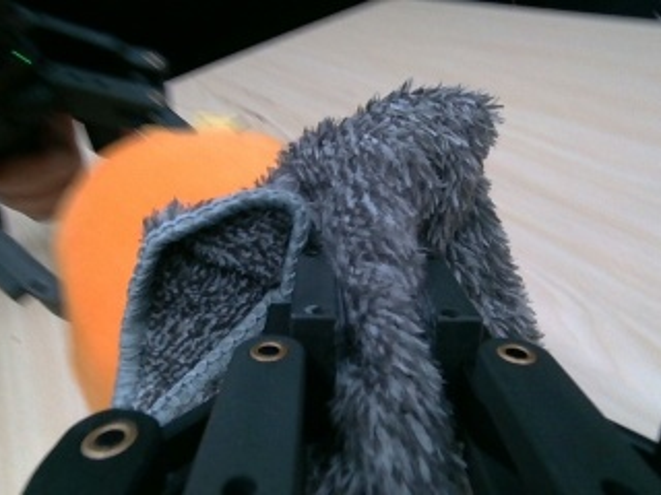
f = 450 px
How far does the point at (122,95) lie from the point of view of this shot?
I'd say 0.184 m.
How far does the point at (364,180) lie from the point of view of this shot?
I'd say 0.088 m.
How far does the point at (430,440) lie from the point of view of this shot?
I'd say 0.066 m.
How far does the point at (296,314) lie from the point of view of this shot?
I'd say 0.071 m.
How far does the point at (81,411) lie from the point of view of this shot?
I'd say 0.201 m.
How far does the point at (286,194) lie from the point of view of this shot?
I'd say 0.089 m.
